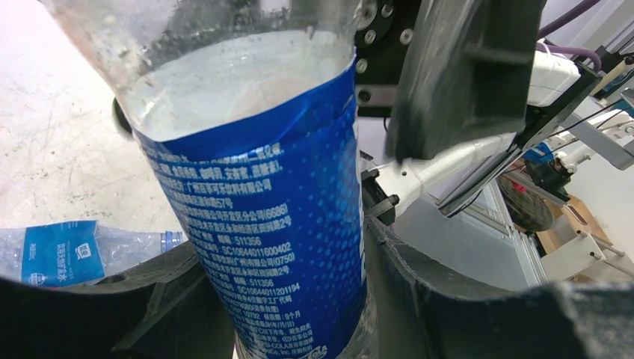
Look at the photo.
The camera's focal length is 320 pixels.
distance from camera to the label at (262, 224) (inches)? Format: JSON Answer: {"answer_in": 2.5}
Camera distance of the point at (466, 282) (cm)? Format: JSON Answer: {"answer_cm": 7.3}
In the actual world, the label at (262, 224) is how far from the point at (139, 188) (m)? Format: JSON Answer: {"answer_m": 0.457}
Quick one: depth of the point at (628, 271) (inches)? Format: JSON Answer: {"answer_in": 71.0}
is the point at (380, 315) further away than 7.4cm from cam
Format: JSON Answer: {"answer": true}
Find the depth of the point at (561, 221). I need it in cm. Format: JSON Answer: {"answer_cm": 216.0}
